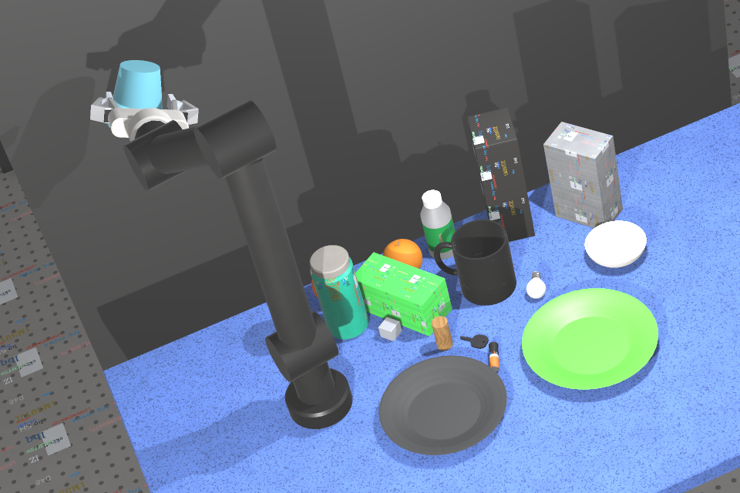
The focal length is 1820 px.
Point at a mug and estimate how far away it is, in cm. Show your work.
Pixel: (481, 262)
Edge pixels: (457, 229), (509, 295)
Apparent span = √((509 − 457)² + (295 − 229)²) = 84 px
True span ≈ 13.2 cm
Depth = focal length × true span ÷ apparent span = 1820 × 13.2 ÷ 84 = 286.0 cm
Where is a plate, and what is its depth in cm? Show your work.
Pixel: (442, 405)
Edge pixels: (382, 425), (503, 385)
Apparent span = √((503 − 382)² + (425 − 385)²) = 127 px
True span ≈ 18.9 cm
Depth = focal length × true span ÷ apparent span = 1820 × 18.9 ÷ 127 = 270.9 cm
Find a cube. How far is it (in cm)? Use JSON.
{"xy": [390, 329], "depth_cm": 280.0}
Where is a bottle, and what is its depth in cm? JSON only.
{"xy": [436, 223], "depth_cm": 286.5}
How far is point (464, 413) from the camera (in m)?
2.677
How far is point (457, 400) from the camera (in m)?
2.697
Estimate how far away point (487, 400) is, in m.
2.680
